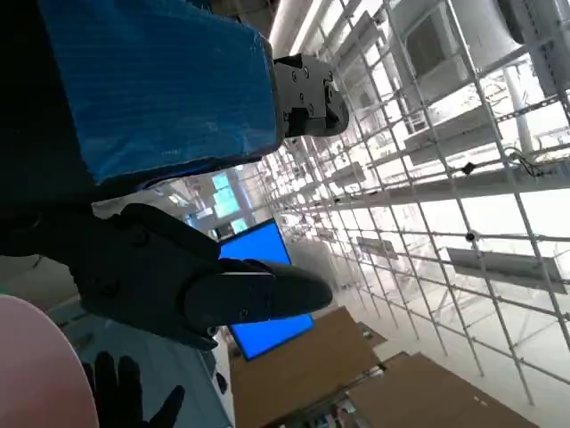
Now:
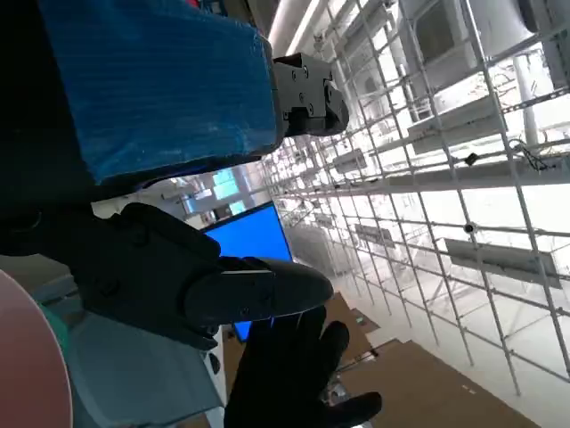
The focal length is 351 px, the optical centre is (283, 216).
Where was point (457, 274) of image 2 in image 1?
[461, 283]
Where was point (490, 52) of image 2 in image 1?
[480, 64]
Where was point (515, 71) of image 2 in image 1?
[505, 81]
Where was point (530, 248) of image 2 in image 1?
[533, 254]
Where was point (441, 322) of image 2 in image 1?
[448, 332]
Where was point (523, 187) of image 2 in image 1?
[521, 194]
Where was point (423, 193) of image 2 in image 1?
[423, 204]
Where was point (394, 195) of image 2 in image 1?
[394, 207]
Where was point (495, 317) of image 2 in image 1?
[503, 326]
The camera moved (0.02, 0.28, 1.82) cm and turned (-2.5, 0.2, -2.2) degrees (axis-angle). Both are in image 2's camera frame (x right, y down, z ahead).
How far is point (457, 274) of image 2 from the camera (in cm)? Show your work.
Match in image 1: (461, 283)
Lens distortion: small
Corrected for the turn = (461, 283) rotated by (2.5, -0.2, 2.2) degrees = (456, 274)
Disparity in x = 456 - 457 = -1 px, too small to triangulate
Depth ≈ 374.7 cm
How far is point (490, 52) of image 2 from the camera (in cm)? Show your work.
Match in image 1: (480, 64)
Lens distortion: small
Corrected for the turn = (480, 64) rotated by (2.5, -0.2, 2.2) degrees = (488, 54)
Disparity in x = 488 - 490 = -2 px, too small to triangulate
Depth ≈ 249.5 cm
